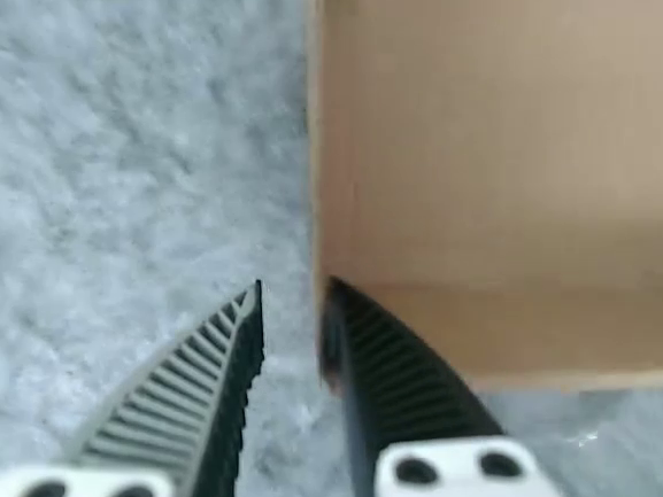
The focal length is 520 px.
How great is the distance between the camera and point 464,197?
0.465 feet

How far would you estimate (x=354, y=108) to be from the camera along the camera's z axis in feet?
0.434

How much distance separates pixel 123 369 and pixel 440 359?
0.361 feet

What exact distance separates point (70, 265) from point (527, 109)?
13.8 cm

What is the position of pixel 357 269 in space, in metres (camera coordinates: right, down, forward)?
(0.007, 0.006, 0.144)

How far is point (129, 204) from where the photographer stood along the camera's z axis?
0.496ft

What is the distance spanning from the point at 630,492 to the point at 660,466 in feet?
0.043

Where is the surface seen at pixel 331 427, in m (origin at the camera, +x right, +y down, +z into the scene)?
(0.000, 0.057, 0.165)

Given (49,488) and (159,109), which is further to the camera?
(159,109)

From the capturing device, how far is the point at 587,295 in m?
0.149

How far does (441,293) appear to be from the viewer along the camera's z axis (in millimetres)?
148

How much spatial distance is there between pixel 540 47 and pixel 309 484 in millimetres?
147

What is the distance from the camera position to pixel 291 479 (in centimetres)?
17.0

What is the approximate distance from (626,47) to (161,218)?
134 millimetres

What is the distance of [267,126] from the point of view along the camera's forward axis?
0.148 meters

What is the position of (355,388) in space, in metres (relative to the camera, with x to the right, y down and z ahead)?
(0.004, 0.025, 0.092)

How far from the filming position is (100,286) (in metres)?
0.157

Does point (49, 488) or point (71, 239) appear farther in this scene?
point (71, 239)

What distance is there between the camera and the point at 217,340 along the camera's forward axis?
0.108m

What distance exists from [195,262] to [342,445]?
0.246 feet

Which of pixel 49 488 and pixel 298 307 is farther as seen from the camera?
pixel 298 307
